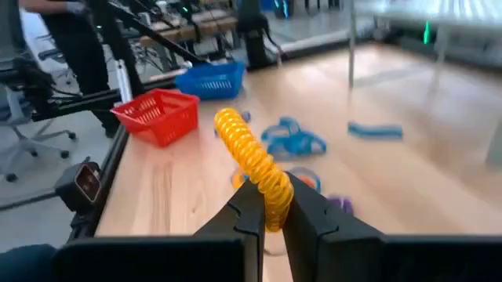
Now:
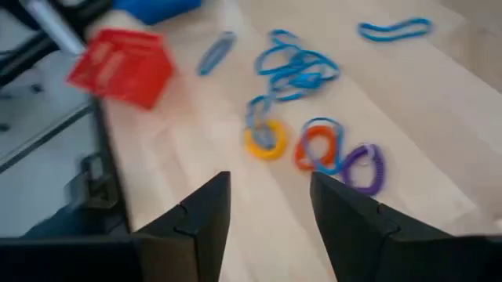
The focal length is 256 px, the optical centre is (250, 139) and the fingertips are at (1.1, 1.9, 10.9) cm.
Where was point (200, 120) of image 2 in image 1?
[201, 162]
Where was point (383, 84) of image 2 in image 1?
[362, 161]
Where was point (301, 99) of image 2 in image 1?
[291, 162]
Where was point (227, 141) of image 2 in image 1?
[218, 179]
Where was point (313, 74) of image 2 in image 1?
[304, 141]
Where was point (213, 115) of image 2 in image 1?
[214, 160]
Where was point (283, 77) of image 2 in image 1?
[280, 141]
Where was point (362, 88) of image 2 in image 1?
[344, 160]
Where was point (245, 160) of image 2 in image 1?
[226, 193]
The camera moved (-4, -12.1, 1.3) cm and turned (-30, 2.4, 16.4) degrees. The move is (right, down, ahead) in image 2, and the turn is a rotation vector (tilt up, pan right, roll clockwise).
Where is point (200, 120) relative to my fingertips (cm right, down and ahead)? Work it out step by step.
Same point in image 1: (201, 162)
Lens distortion: small
With the camera's turn undone = (201, 162) rotated by (30, -2.4, -16.4) degrees = (174, 39)
Disparity in y = 39 − 120 = -81 px
Pixels from centre = 39 − 139 = -100 px
Depth = (focal length × move down − pixels from centre × move ahead) / disparity = (256 × (-12.1) − (-100) × 1.3) / (-81) = (-3097.6 − (-130)) / (-81) = -2967.6 / (-81) = 36.6 cm
Right of the camera = (x − centre x) × depth / focal length = (200 − 250) × 36.6 / 256 = -7.1 cm
Down from the camera = (y − centre y) × depth / focal length = (120 − 139) × 36.6 / 256 = -2.7 cm
Offset = (right, down, depth) − fingertips = (-7.1, -2.7, 36.6) − (1.1, 1.9, 10.9) = (-8.2, -4.6, 25.7) cm
Between the fingers? no
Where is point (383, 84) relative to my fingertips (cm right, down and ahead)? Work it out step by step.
Same point in image 1: (362, 161)
Lens distortion: small
With the camera's turn undone = (362, 161) rotated by (30, -2.4, -16.4) degrees = (344, -15)
Disparity in y = -15 − 84 = -99 px
Pixels from centre = -15 − 139 = -154 px
Depth = (focal length × move down − pixels from centre × move ahead) / disparity = (256 × (-12.1) − (-154) × 1.3) / (-99) = (-3097.6 − (-200.2)) / (-99) = -2897.4 / (-99) = 29.3 cm
Right of the camera ≈ 15.5 cm
Down from the camera ≈ -6.4 cm
Offset = (right, down, depth) − fingertips = (15.5, -6.4, 29.3) − (1.1, 1.9, 10.9) = (14.4, -8.3, 18.4) cm
Between the fingers? no
